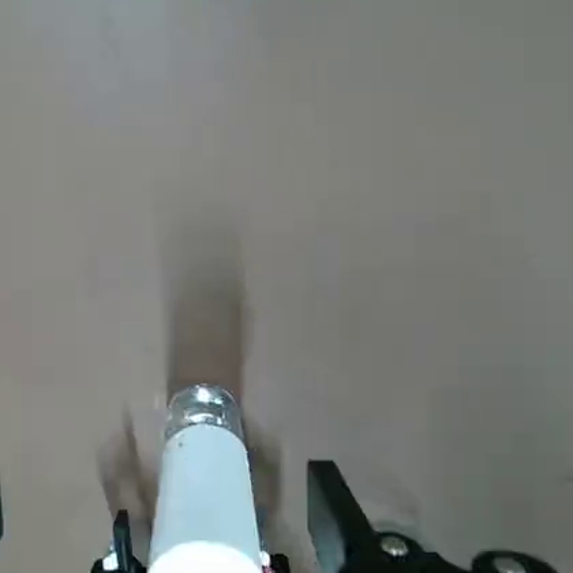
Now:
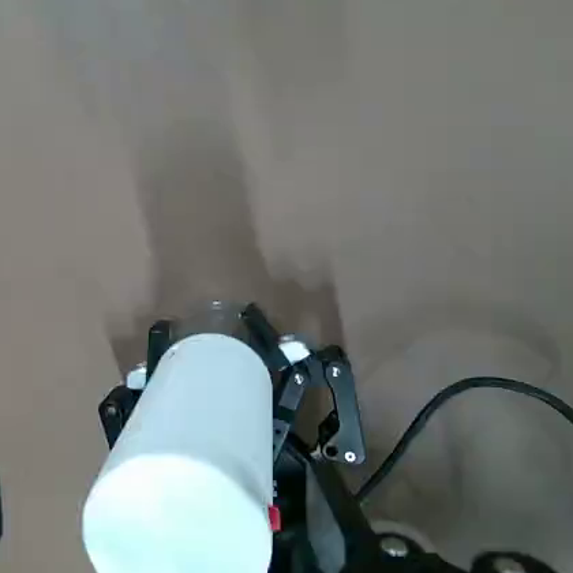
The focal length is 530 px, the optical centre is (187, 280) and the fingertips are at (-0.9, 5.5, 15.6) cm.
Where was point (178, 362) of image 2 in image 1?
[186, 453]
